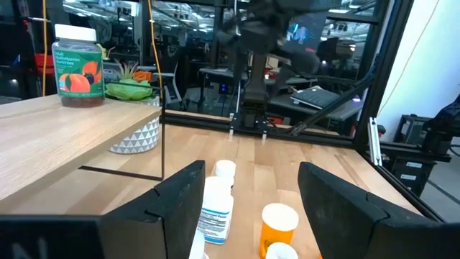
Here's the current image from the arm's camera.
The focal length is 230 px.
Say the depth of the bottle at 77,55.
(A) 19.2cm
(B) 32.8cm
B
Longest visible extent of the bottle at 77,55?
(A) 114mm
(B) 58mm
A
